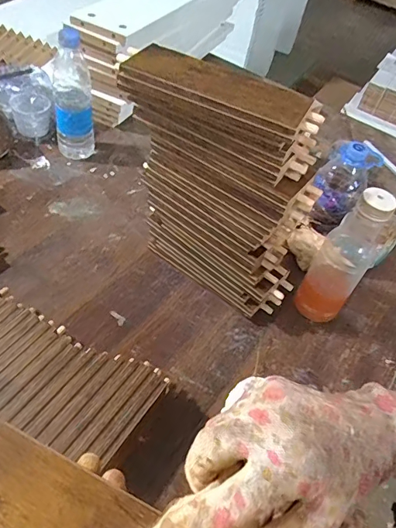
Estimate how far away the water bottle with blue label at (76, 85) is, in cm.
73.5
